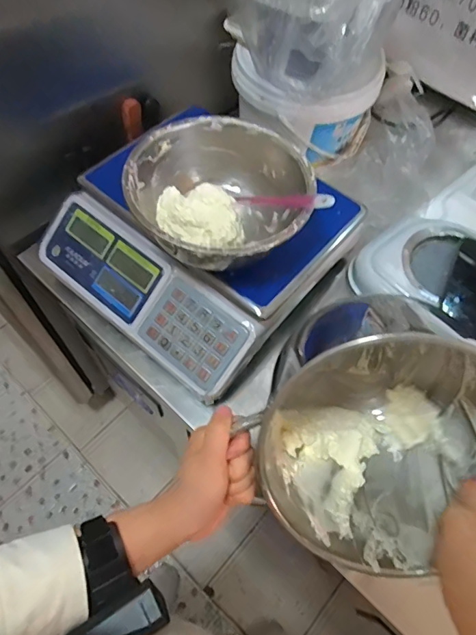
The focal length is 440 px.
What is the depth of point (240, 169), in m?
0.484
